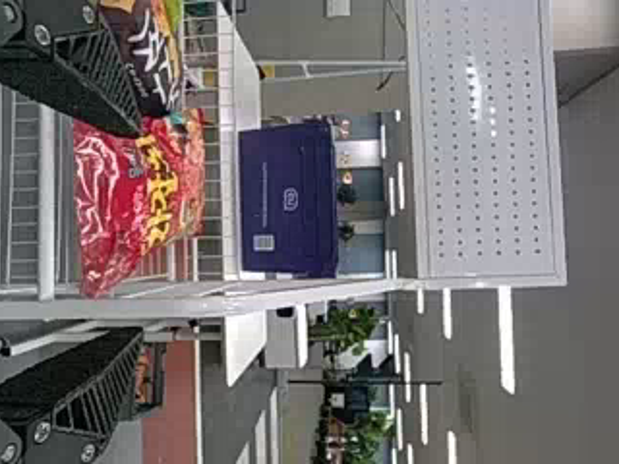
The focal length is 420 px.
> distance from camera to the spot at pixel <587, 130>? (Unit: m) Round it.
I'd estimate 2.6 metres.
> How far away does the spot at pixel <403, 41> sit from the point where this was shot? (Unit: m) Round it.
Depth: 2.3 metres.
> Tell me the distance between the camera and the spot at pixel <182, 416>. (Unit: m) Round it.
I'd estimate 2.4 metres.
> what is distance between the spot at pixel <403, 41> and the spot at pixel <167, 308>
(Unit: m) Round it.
Straight line: 2.3 metres.
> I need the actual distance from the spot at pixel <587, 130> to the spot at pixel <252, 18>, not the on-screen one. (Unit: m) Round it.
It's about 2.2 metres.
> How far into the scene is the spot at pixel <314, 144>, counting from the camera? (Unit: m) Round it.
It's 1.4 metres away.
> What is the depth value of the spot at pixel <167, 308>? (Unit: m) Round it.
About 0.3 metres from the camera.
